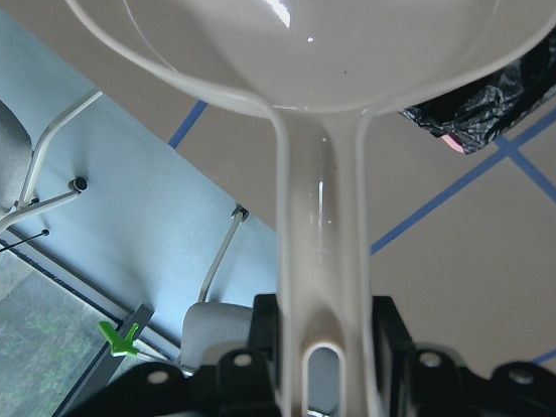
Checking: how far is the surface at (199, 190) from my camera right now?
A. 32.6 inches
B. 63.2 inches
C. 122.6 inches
B. 63.2 inches

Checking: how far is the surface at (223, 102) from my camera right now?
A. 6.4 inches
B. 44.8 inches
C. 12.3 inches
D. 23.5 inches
A. 6.4 inches

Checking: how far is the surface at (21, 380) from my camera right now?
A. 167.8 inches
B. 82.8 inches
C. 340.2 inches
B. 82.8 inches

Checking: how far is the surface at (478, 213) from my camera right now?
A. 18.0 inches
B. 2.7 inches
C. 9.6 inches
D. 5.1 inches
A. 18.0 inches

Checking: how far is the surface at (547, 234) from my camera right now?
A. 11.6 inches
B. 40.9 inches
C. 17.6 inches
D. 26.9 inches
C. 17.6 inches

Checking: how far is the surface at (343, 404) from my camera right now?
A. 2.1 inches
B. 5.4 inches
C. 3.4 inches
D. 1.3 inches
B. 5.4 inches

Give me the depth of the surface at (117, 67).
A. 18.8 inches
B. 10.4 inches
A. 18.8 inches

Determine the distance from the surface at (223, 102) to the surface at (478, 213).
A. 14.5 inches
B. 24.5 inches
A. 14.5 inches

